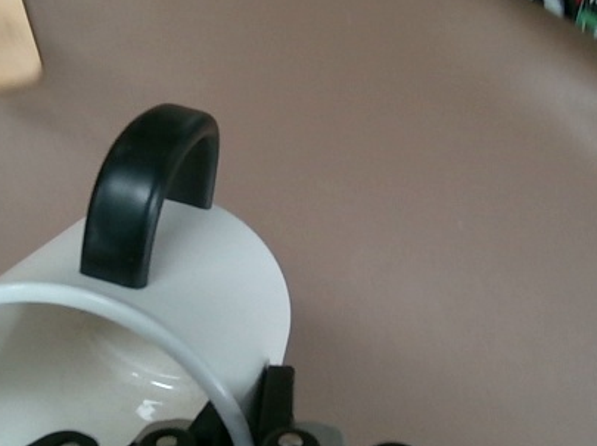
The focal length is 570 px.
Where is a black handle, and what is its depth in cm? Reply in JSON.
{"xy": [162, 156], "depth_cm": 13.2}
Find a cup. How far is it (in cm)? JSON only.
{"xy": [130, 323], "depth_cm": 12.6}
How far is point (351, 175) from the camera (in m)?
0.501
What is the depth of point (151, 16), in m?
0.457
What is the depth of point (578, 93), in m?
0.573
